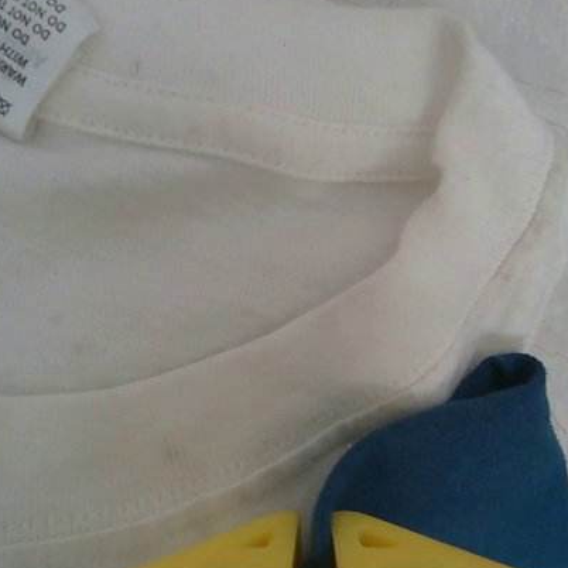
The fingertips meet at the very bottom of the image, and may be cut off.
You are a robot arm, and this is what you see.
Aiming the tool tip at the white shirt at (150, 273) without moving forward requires 2.6 centimeters left and 4.3 centimeters up.
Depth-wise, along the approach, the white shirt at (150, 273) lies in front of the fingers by 1.3 centimeters.
